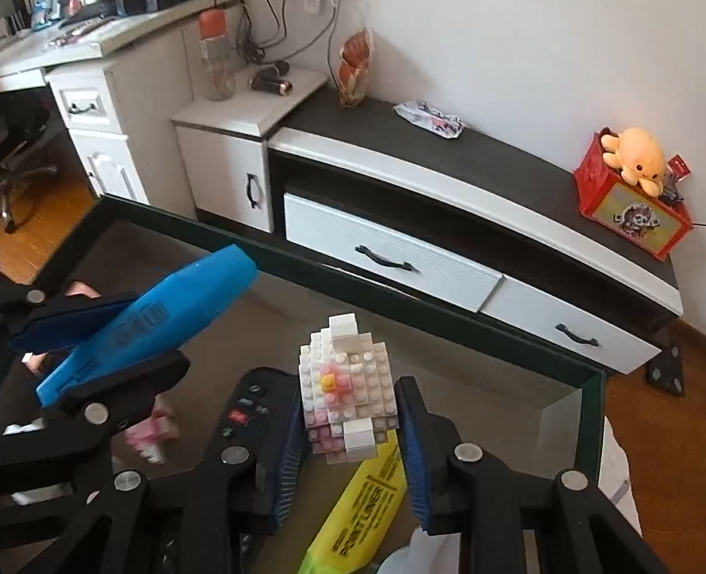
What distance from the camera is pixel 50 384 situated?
9.3 cm

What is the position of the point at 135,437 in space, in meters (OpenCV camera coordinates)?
(-0.098, 0.068, 0.131)

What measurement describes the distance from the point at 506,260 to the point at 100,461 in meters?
0.886

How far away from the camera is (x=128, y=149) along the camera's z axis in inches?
28.34

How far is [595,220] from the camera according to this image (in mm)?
786

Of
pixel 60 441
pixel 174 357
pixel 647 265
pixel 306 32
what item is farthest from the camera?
pixel 306 32

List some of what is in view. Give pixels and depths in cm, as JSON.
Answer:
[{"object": "brick-built toy", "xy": [346, 389], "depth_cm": 9.1}, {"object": "yellow highlighter", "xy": [355, 529], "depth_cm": 12.5}]

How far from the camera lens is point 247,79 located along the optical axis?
2.955 ft

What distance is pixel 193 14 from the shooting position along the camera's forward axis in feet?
2.201

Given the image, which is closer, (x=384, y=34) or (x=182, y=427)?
(x=182, y=427)

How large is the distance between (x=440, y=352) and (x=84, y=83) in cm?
92.4

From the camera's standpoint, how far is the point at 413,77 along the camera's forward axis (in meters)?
0.895

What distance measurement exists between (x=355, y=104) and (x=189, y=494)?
1.040 m

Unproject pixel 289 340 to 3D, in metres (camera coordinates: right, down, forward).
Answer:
(-0.033, 0.028, 0.185)

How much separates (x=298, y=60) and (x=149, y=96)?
1.546 ft

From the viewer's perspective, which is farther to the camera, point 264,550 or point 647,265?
point 647,265

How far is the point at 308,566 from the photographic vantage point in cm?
11.4

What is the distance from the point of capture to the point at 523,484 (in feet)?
0.225
